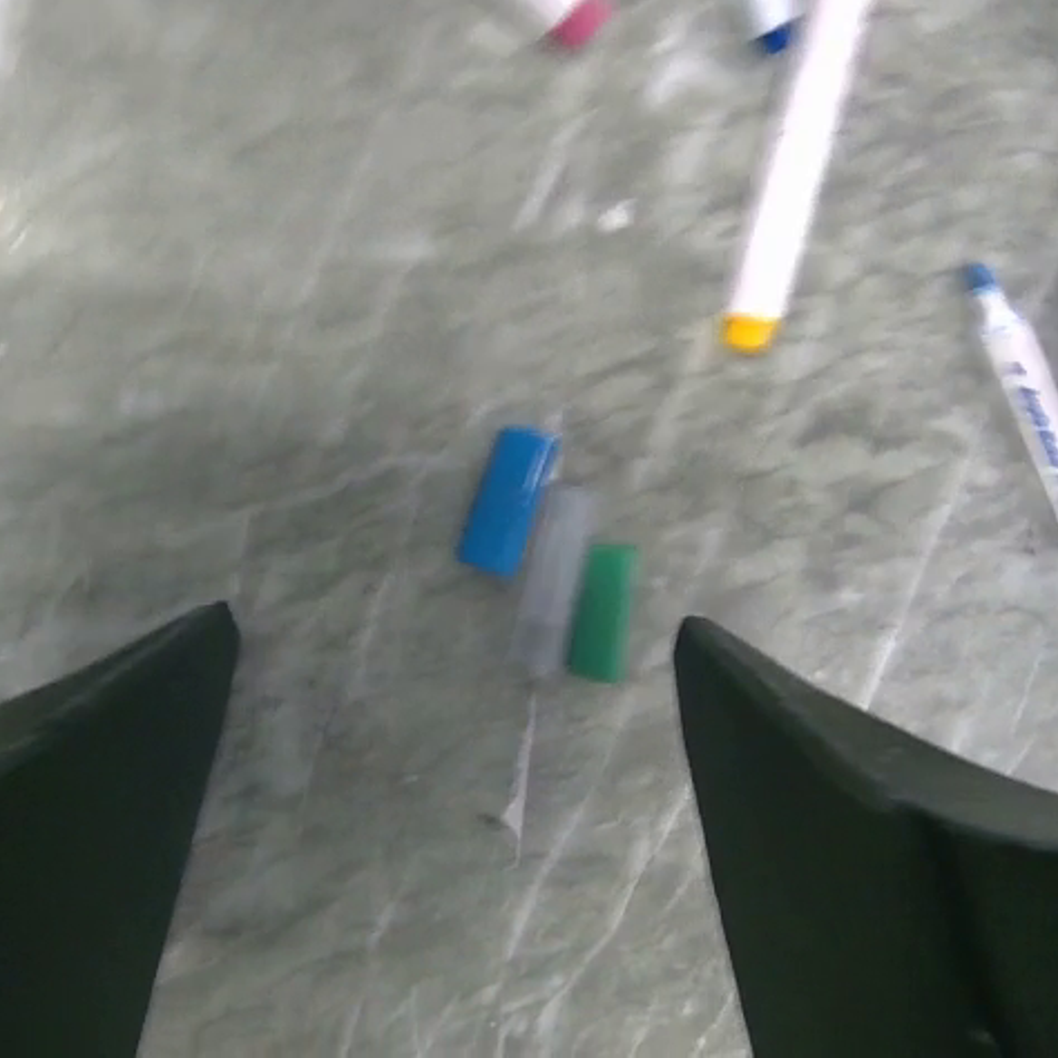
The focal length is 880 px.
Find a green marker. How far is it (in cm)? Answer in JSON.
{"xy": [612, 565], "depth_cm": 19.3}
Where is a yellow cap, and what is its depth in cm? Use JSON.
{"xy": [746, 333], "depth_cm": 20.0}
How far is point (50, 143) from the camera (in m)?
0.138
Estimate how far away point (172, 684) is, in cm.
12.1
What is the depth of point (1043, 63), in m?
0.241
